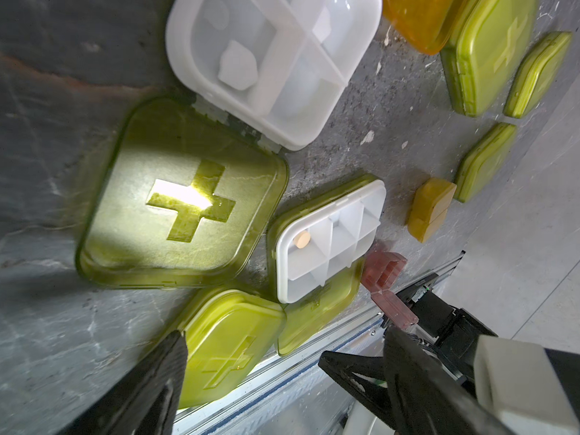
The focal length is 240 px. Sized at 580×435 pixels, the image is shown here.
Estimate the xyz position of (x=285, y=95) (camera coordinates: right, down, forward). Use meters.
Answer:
(-0.002, -0.042, 0.087)

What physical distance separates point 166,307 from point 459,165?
1.116ft

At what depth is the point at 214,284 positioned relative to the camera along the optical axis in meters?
0.13

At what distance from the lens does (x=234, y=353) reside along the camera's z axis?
143mm

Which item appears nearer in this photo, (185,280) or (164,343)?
(164,343)

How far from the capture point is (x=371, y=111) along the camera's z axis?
0.481 feet

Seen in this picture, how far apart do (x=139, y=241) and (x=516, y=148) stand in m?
0.62

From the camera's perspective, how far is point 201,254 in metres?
0.12

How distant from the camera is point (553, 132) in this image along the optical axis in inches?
21.90

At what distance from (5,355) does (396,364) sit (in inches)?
5.50

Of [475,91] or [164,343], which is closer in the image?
[164,343]

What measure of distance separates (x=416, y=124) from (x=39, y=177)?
21.5 centimetres

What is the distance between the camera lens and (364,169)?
0.568 ft

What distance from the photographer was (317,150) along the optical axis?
134 millimetres

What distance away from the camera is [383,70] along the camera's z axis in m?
0.14

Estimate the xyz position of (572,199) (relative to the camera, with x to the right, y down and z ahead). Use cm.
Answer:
(61.8, -3.8, 54.5)

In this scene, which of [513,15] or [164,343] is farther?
[513,15]
